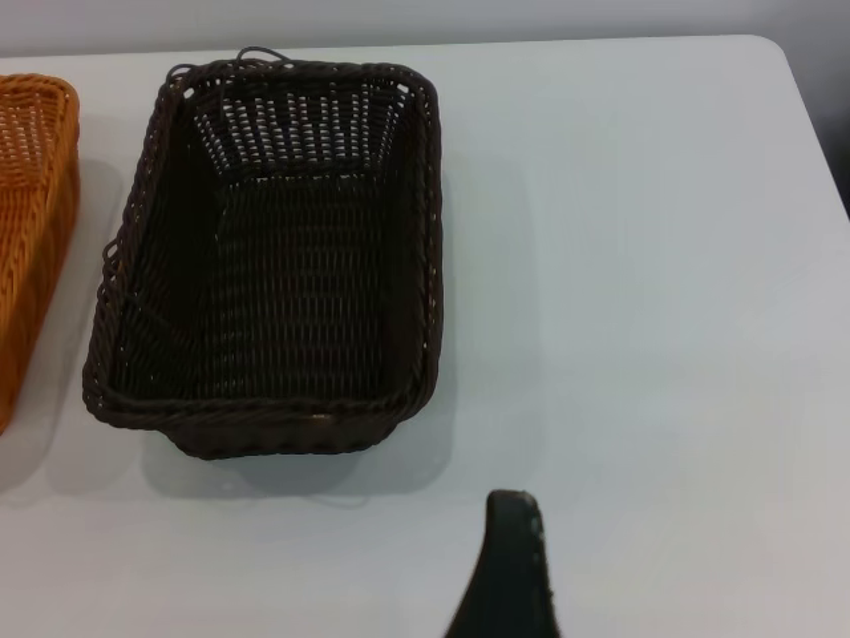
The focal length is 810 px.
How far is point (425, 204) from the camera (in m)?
0.51
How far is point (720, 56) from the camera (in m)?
0.71
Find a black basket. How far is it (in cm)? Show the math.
Position in the image: (280, 254)
Endpoints: (249, 455), (300, 61)
Size in the image = √((300 − 249)² + (455 − 61)²) = 397 px
Real size ≈ 28.3 cm
Distance from the camera = focal length × real size / size in the image = 810 × 28.3 / 397 = 57.7 cm
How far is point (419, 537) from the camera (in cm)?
48.5
